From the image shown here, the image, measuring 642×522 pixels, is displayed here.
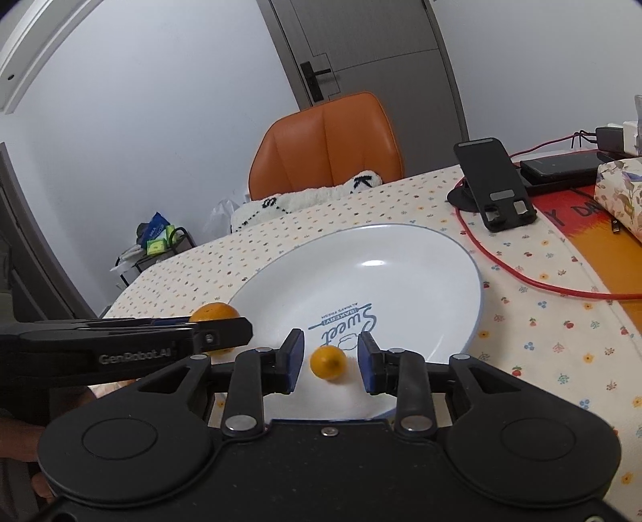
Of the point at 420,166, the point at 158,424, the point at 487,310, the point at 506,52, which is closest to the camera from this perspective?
the point at 158,424

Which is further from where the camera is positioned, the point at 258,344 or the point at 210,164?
the point at 210,164

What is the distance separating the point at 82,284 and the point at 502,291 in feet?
9.939

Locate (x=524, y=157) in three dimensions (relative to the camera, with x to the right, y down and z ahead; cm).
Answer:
(34.0, -18.8, 41.8)

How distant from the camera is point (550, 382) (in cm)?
13.3

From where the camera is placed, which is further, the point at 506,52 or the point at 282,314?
the point at 506,52

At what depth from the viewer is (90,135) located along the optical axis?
1462 mm

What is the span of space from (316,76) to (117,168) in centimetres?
146.0

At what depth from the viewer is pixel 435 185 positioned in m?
0.408

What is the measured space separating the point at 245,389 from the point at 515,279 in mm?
224

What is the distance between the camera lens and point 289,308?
0.272 m

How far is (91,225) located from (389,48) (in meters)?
2.458

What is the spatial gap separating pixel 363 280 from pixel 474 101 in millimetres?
1471

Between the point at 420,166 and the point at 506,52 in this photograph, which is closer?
the point at 506,52

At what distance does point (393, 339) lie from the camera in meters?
0.206

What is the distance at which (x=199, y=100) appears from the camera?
4.709ft

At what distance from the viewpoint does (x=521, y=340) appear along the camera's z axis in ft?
0.546

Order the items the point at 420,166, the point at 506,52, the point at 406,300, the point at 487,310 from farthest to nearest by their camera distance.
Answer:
the point at 420,166, the point at 506,52, the point at 406,300, the point at 487,310

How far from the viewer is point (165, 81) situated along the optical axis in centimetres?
134.7

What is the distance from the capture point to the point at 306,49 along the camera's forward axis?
128.7 centimetres

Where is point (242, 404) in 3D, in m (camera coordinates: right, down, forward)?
(-0.021, 0.033, 0.064)

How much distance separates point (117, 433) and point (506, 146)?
4.758 ft

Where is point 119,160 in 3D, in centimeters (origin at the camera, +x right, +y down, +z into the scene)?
(-144.3, -71.3, 159.1)
